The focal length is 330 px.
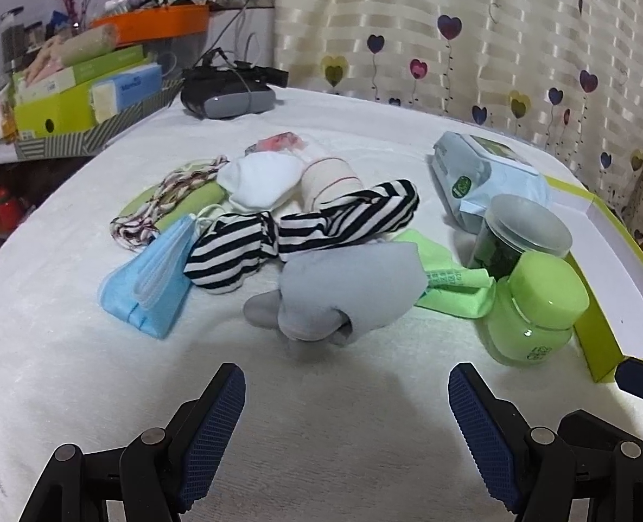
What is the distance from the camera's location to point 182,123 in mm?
439

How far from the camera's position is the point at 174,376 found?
159 millimetres

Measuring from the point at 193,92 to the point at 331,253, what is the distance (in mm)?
406

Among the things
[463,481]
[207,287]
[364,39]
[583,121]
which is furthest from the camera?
[583,121]

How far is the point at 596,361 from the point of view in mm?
169

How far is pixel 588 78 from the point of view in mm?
591

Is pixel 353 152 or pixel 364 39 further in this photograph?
pixel 364 39

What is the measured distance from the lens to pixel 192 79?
16.63 inches

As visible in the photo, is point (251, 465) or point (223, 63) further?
point (223, 63)

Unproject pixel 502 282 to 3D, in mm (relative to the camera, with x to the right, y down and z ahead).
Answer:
(110, 12, 182)

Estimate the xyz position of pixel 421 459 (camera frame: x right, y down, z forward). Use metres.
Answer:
(0.047, 0.095, 0.135)

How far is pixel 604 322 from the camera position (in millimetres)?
168

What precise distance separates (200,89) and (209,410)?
0.476 m

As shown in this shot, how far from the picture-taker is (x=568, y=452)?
0.181 ft

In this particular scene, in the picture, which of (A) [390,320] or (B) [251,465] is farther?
(A) [390,320]

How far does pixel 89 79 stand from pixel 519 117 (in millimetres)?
952

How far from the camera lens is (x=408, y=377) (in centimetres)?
17.1

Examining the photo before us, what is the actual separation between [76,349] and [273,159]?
197 mm

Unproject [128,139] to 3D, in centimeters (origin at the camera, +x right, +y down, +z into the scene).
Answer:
(-27.6, -17.6, 39.8)

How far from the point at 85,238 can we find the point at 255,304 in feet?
0.598

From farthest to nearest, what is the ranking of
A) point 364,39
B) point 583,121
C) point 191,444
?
point 583,121
point 364,39
point 191,444

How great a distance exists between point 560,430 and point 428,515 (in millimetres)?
70

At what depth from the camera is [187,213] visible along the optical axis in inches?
9.09
